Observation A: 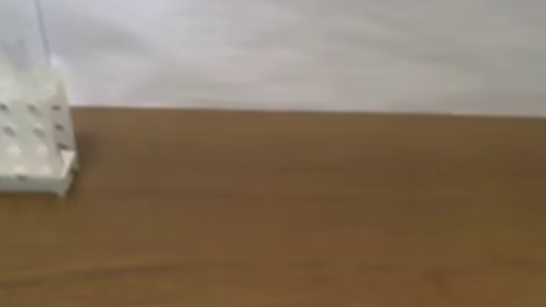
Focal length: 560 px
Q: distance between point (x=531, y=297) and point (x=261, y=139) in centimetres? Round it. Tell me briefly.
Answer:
Straight line: 30 cm.
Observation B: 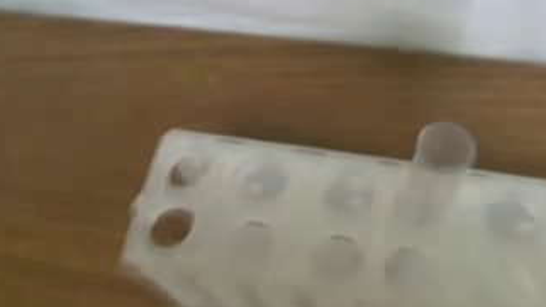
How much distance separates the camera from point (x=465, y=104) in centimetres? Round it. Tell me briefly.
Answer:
32 cm, roughly.
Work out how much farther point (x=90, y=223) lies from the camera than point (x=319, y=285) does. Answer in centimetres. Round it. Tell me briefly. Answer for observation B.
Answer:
It's 11 cm farther away.
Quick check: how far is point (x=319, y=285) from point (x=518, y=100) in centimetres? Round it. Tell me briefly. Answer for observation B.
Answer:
About 19 cm, straight-line.
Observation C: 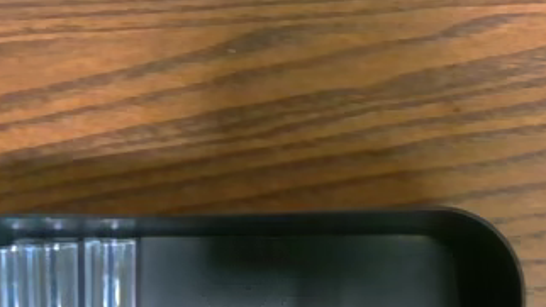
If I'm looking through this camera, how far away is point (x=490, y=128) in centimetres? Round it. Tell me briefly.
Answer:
I'd say 19 cm.
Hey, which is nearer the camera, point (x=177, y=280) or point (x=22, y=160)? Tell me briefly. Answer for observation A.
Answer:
Pretty sure it's point (x=177, y=280).
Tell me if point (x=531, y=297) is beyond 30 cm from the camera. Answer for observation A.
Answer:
Yes
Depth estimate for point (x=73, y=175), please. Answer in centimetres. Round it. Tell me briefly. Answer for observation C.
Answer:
It's 21 cm away.
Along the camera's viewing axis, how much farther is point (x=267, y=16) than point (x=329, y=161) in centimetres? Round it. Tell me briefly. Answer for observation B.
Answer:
The gap is 14 cm.
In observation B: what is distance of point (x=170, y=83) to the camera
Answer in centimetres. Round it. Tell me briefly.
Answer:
Maybe 35 cm.
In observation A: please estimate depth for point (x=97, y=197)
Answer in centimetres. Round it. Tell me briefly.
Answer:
Its depth is about 47 cm.
